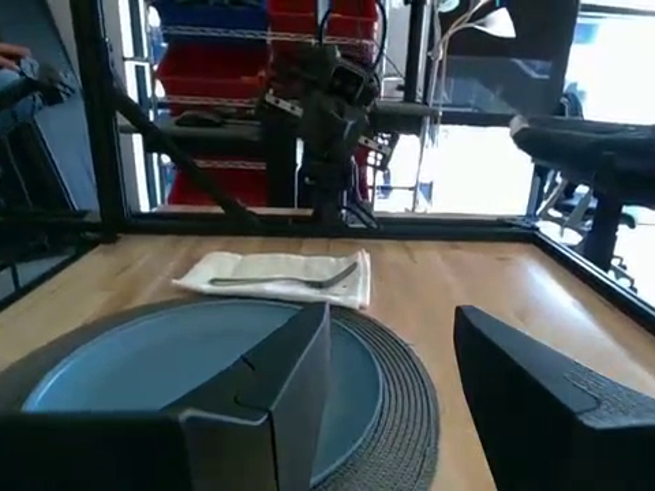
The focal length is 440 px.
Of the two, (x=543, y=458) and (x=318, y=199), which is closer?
(x=543, y=458)

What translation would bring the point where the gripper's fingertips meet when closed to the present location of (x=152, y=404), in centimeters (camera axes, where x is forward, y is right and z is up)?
(24.3, -15.3, -10.5)

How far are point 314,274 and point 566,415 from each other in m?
0.539

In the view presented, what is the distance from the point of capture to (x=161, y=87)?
7.893 ft

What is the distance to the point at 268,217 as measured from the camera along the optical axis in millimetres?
815

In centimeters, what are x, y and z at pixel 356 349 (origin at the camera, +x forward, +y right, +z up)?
(42.7, 2.9, -10.1)

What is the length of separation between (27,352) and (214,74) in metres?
2.265

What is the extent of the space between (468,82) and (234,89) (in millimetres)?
1411

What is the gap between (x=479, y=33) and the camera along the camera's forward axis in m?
2.600

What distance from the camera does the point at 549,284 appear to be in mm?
595

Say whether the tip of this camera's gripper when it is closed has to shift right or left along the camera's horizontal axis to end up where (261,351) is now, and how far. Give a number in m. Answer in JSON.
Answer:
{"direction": "left", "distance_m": 0.028}

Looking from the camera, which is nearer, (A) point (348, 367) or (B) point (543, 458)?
(B) point (543, 458)

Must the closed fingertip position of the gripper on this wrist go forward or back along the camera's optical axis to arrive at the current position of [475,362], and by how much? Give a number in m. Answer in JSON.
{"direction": "back", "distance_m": 0.019}

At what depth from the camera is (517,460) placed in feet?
0.236

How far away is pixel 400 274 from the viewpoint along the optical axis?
0.614m

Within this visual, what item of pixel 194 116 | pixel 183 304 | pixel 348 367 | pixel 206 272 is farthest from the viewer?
pixel 194 116

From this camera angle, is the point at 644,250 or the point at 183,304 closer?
the point at 183,304

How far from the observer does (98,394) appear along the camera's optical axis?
1.180 feet

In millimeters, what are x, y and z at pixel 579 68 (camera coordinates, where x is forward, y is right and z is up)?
(2678, 1578, 1109)

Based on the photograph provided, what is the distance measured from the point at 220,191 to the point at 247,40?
6.233 feet

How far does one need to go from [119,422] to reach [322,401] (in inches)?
2.55

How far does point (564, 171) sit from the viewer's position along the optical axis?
1.373 meters

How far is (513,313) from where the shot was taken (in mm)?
513

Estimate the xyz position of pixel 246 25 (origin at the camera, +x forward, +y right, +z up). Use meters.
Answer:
(2.325, -0.420, 1.144)

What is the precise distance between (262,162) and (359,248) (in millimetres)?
563

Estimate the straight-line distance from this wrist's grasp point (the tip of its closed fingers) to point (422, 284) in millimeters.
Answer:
490

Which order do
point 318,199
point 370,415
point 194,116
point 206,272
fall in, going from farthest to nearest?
1. point 194,116
2. point 318,199
3. point 206,272
4. point 370,415
